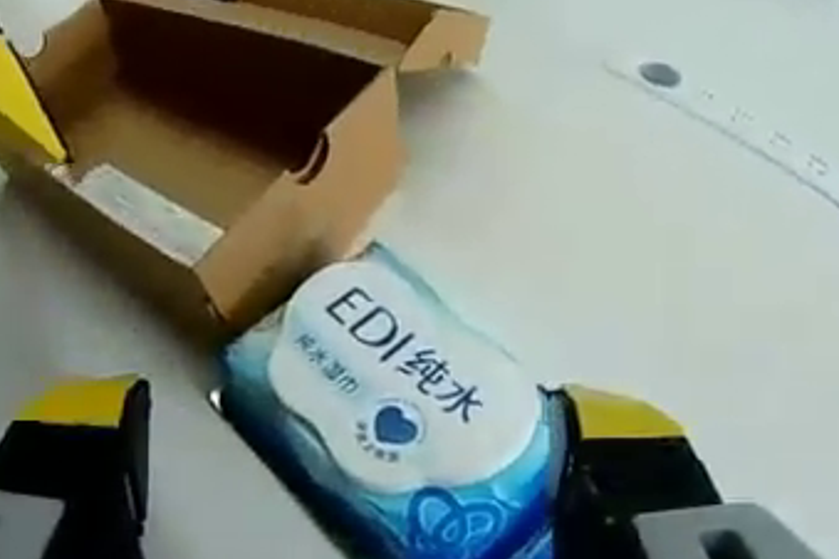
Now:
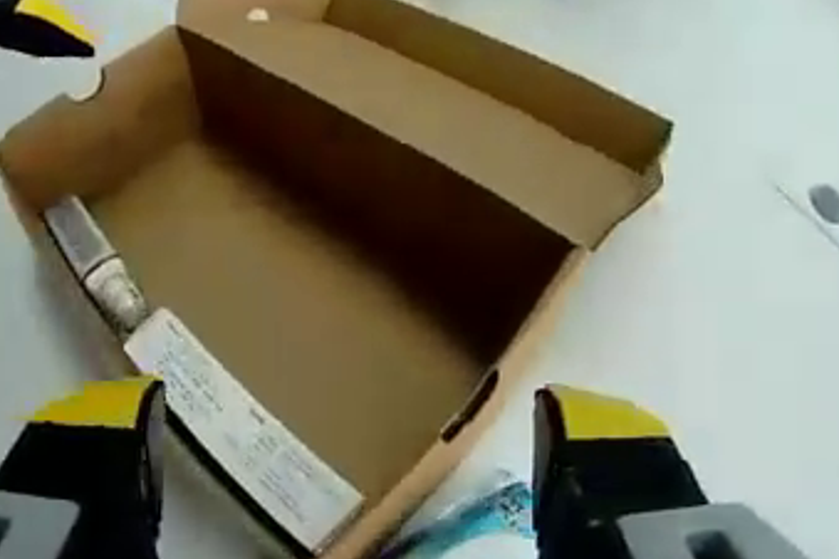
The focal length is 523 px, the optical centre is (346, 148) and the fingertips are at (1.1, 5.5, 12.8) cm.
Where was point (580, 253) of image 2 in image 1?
[387, 71]
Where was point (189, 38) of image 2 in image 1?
[109, 3]
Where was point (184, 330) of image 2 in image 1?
[117, 170]
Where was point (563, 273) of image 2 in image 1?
[375, 82]
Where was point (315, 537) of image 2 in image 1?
[194, 258]
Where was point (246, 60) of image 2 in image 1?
[154, 8]
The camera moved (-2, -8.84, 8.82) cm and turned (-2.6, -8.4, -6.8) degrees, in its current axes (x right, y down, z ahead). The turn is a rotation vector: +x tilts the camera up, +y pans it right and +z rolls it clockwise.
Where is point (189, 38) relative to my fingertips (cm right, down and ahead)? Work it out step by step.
Same point in image 1: (109, 3)
Lens distortion: too large to triangulate
Depth ~ 33.3 cm
Right of the camera ~ -10.5 cm
Down from the camera ~ -7.4 cm
From the fingertips = (right, down, depth) - fingertips = (-10.5, -7.4, 33.3) - (1.1, 5.5, 12.8) = (-11.6, -12.9, 20.5) cm
Is that point where the fingertips would close? no
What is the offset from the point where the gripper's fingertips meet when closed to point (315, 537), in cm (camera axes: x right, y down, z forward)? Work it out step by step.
Same point in image 1: (194, 258)
Lens distortion: too large to triangulate
Depth ~ 13.7 cm
Right of the camera ~ -1.0 cm
Down from the camera ~ 12.8 cm
From the fingertips = (right, down, depth) - fingertips = (-1.0, 12.8, 13.7) - (1.1, 5.5, 12.8) = (-2.1, 7.3, 0.9) cm
Is that point where the fingertips would close? no
